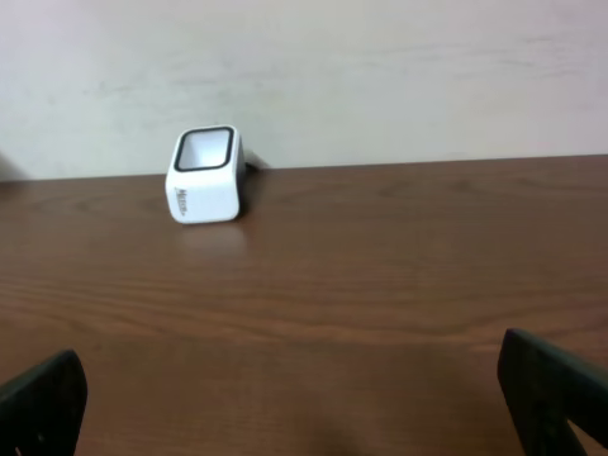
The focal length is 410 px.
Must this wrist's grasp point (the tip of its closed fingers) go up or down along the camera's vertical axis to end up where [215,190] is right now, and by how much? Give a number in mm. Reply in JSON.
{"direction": "up", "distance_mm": 79}

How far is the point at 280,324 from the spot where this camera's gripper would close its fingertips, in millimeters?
258

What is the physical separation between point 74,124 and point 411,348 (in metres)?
0.62

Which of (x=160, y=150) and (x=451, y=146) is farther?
(x=160, y=150)

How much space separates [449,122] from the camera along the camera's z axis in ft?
1.85

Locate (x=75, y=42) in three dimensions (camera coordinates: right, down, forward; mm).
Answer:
(-331, -269, 572)

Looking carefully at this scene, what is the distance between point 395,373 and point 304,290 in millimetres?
117

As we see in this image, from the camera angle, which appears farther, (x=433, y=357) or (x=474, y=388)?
(x=433, y=357)

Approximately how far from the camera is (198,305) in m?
0.38

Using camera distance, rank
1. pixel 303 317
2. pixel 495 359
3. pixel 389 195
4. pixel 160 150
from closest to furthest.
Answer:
pixel 495 359, pixel 303 317, pixel 389 195, pixel 160 150

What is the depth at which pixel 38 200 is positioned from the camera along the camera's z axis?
24.79 inches

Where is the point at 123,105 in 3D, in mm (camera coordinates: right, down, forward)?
(-278, -188, 614)

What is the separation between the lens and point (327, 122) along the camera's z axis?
58.6cm

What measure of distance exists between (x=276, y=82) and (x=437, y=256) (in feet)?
1.07

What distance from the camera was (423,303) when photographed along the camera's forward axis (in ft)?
1.16

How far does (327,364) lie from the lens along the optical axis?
308 mm

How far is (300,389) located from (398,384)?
0.07 meters

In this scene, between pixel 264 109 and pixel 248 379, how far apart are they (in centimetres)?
40.2

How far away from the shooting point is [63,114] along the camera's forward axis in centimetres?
63.6

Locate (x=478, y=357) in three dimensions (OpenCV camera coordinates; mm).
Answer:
(124, 93, 300)

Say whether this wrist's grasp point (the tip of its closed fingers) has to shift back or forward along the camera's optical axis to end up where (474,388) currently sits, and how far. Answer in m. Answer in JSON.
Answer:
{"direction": "forward", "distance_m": 0.185}

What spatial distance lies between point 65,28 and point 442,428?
2.187 feet

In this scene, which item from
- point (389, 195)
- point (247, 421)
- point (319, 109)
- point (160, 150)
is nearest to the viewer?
point (247, 421)

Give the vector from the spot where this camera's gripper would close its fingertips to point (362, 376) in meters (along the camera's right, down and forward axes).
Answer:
(0.047, 0.071, 0.200)

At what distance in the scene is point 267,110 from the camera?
589 millimetres

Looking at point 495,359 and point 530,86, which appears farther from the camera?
point 530,86

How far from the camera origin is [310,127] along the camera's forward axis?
0.59 m
